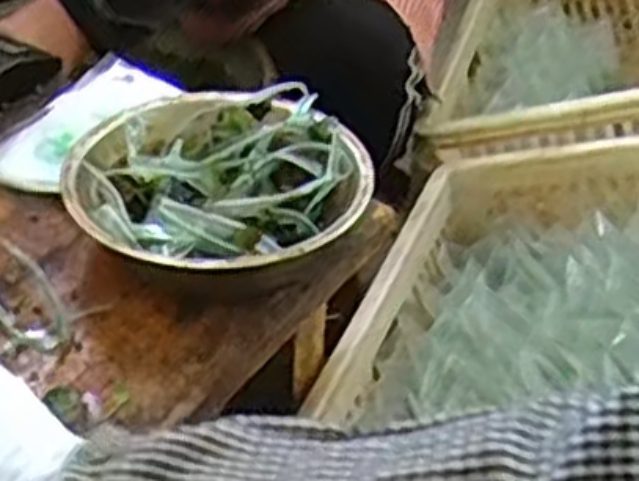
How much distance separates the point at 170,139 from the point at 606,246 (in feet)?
1.214

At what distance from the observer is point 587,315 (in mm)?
814

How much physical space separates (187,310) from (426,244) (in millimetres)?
340

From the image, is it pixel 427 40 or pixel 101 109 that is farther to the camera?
pixel 427 40

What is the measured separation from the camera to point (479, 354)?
79.3 cm

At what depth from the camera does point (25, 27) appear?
3.166 feet

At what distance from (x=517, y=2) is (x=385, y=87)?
0.429 meters

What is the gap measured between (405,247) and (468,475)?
56.2 centimetres

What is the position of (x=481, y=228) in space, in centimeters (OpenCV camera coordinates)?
(15.5, -1.2, 101.5)

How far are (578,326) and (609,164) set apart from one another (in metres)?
0.204

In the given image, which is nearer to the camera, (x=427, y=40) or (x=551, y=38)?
(x=427, y=40)

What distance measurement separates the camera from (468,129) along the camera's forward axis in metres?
1.060

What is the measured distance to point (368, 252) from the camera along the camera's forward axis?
2.307 ft

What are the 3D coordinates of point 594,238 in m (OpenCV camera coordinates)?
(0.227, -0.002, 0.878)

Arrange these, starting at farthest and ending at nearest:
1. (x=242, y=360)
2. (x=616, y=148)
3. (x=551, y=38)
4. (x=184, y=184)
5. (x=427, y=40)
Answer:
1. (x=551, y=38)
2. (x=427, y=40)
3. (x=616, y=148)
4. (x=184, y=184)
5. (x=242, y=360)

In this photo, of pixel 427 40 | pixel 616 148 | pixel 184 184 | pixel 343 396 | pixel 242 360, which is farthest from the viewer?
pixel 427 40

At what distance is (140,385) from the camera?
58.4 cm

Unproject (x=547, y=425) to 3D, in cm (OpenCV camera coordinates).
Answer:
(7.1, 5.7, 33.2)

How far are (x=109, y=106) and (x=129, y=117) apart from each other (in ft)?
0.345

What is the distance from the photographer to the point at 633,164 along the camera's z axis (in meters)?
0.943

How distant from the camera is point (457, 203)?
1012mm

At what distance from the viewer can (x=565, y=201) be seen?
97.9 centimetres

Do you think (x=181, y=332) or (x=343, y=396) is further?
(x=343, y=396)
